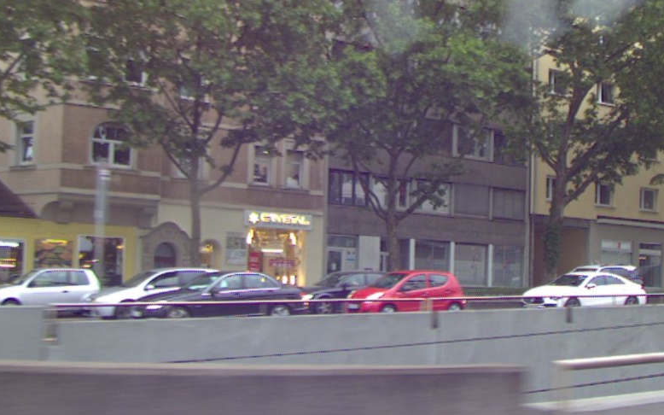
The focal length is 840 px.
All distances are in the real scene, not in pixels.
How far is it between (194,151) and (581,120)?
21097mm

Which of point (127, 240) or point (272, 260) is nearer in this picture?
point (127, 240)

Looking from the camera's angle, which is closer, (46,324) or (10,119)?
(46,324)

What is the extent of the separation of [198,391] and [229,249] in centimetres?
2585

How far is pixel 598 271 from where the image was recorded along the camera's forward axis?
28.2 meters

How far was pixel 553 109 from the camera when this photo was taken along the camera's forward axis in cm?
4086

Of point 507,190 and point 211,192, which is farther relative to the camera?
point 507,190

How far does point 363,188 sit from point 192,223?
8847 millimetres

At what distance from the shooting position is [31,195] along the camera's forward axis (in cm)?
3401

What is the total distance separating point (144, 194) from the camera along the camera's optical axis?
115 feet

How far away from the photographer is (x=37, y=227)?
111 ft

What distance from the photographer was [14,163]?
114 ft

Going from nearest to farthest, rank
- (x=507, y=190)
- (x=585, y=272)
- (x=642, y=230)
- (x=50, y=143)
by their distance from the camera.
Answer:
1. (x=585, y=272)
2. (x=50, y=143)
3. (x=507, y=190)
4. (x=642, y=230)

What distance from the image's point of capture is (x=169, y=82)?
108ft

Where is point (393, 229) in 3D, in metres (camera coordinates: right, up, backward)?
(2.63, -0.93, -36.48)

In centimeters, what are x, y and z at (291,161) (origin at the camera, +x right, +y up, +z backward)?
(-209, 222, -4295)

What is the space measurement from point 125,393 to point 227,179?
26854 mm

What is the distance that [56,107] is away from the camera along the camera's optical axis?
3373 cm

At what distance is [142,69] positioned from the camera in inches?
1395

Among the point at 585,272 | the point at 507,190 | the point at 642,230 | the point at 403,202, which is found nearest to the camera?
the point at 585,272

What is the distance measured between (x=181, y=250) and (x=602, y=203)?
2583 cm

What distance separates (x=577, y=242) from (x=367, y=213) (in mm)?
14846

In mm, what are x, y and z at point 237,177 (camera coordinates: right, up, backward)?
(-4321, 1289, -38295)
